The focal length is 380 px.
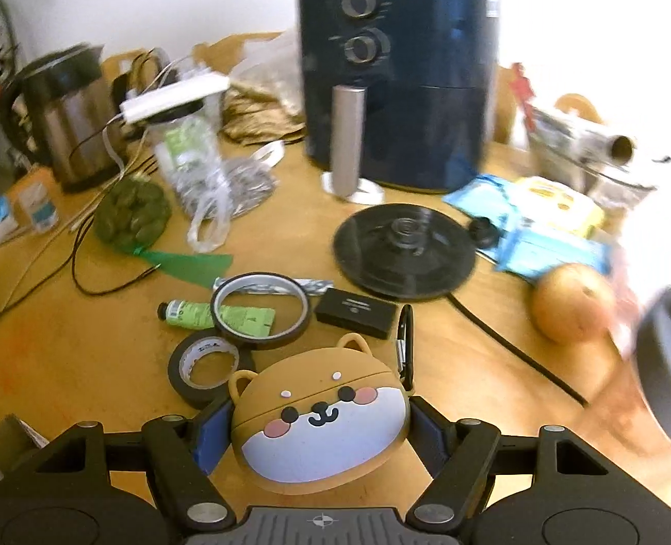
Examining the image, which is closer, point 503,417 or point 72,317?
point 503,417

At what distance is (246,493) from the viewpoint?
8.75 inches

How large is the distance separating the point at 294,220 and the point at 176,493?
415 millimetres

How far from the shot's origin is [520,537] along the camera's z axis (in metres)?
0.046

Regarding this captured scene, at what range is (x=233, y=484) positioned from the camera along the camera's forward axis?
233 millimetres

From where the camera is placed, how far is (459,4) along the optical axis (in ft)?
1.062

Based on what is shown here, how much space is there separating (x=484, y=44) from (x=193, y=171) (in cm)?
40.9

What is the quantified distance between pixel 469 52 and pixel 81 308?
1.715 ft

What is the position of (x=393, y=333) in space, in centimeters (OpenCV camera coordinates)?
(5.0, 5.3, 33.0)

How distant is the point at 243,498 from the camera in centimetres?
22.0

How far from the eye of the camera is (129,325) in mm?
351

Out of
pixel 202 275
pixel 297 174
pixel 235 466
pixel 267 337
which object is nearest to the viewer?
pixel 235 466

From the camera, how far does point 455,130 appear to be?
16.95 inches

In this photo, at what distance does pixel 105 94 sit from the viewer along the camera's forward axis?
0.547 m

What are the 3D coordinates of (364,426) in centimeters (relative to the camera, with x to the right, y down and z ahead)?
(0.9, 4.5, 10.8)

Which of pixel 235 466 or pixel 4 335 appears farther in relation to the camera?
pixel 4 335

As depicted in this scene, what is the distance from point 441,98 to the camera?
401 mm

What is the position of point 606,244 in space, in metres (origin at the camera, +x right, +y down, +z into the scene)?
(0.299, -0.039, 0.350)

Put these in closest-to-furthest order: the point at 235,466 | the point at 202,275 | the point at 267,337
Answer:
the point at 235,466 < the point at 267,337 < the point at 202,275

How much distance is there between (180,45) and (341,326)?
1.026 m

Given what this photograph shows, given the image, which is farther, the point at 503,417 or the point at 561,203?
the point at 561,203

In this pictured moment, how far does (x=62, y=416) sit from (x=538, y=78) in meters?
0.826

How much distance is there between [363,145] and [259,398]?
0.404 meters
